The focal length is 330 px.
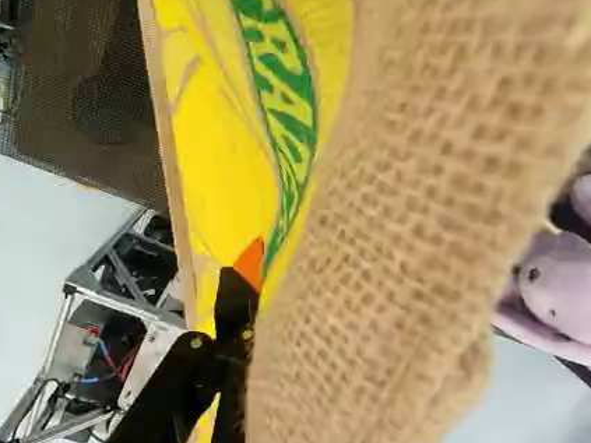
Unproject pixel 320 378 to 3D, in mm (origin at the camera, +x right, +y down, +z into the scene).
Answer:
(6, 40, 90)

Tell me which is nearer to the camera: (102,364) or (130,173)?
(130,173)

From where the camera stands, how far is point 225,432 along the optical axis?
0.321 ft

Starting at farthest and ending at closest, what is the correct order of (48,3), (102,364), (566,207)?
(102,364)
(566,207)
(48,3)

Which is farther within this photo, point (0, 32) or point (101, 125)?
point (0, 32)

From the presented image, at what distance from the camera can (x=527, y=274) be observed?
0.446 meters

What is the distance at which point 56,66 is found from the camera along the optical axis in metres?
0.388

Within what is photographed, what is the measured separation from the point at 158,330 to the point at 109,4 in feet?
1.749

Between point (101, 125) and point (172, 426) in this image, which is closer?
point (172, 426)

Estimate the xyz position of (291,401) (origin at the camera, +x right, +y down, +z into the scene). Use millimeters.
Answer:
(-1, 48, 93)

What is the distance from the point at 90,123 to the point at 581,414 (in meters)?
2.340

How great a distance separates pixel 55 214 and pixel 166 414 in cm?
129.1

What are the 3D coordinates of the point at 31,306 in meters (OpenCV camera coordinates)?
(-1.034, 0.335, 1.243)

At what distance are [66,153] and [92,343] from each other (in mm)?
500

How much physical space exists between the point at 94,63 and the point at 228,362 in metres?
0.437

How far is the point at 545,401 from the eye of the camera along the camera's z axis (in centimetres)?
166.6

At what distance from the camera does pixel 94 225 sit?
3.726ft

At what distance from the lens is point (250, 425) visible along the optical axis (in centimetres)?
9.5

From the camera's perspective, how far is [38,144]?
42.2 centimetres

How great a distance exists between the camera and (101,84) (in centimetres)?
40.4

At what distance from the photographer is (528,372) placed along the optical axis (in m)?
1.580

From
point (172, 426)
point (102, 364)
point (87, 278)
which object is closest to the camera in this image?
point (172, 426)

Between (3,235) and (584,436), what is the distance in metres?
2.766
